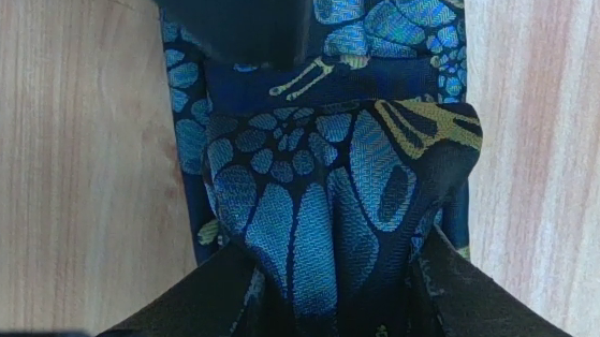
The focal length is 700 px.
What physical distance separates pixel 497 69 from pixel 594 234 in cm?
4.6

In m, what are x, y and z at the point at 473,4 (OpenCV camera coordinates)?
(0.040, -0.038, 0.156)

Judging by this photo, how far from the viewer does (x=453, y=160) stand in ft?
0.386

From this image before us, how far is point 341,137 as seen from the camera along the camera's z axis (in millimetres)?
116

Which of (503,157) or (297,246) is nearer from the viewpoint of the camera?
(297,246)

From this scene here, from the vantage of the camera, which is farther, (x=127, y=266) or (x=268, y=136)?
(x=127, y=266)

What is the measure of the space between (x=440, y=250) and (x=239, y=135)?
0.040 metres

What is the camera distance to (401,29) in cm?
14.7

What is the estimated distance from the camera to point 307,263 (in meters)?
0.108

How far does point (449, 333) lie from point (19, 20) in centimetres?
12.2

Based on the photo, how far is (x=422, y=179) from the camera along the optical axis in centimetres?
11.2

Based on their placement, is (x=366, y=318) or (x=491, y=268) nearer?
(x=366, y=318)

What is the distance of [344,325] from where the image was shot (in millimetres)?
111

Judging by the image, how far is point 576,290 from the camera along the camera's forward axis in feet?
0.542

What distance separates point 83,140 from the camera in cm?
16.1

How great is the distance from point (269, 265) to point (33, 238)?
0.080 m

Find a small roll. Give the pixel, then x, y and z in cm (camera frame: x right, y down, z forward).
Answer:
[337,200], at (0.6, 0.5, 11.1)

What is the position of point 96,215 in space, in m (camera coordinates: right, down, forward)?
(-0.046, 0.010, 0.164)
